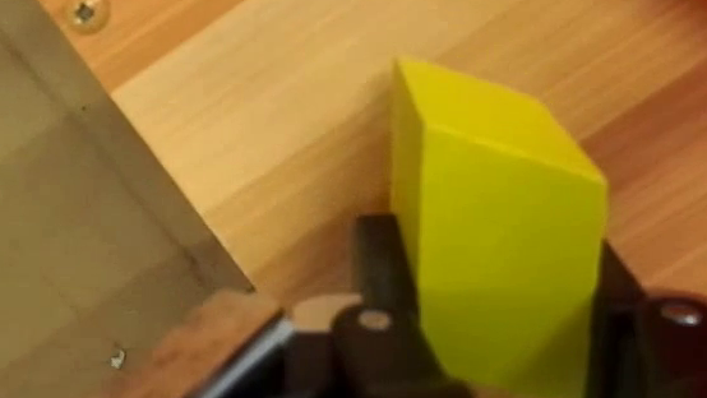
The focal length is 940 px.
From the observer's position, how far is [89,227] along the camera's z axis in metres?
0.267

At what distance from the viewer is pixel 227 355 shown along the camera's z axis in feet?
0.389

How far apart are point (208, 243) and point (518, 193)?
14.9 cm

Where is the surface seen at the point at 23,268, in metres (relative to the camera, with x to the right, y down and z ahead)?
(-0.095, 0.020, 0.268)

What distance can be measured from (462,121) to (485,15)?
1.44 inches

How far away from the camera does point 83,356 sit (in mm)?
279

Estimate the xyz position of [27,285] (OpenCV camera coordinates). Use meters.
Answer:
(-0.095, 0.025, 0.270)

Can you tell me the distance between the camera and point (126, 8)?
166 millimetres

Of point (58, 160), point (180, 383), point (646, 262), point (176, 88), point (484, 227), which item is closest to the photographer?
point (180, 383)

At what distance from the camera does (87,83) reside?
0.253 m

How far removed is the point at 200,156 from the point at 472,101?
0.173 ft

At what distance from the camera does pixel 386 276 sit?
14.7cm

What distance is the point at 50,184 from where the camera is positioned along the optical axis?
0.857 feet

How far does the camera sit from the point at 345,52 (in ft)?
0.568

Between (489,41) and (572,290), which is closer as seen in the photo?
(572,290)

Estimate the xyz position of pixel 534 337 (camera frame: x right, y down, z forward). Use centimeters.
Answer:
(2.8, 2.2, 14.8)

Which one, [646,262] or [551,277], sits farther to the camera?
[646,262]

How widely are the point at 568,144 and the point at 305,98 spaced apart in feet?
0.168

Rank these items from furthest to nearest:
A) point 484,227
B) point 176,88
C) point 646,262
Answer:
point 646,262 → point 176,88 → point 484,227

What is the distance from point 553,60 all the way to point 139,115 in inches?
3.09

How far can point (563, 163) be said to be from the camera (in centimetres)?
14.1

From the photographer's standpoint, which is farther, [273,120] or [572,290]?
[273,120]
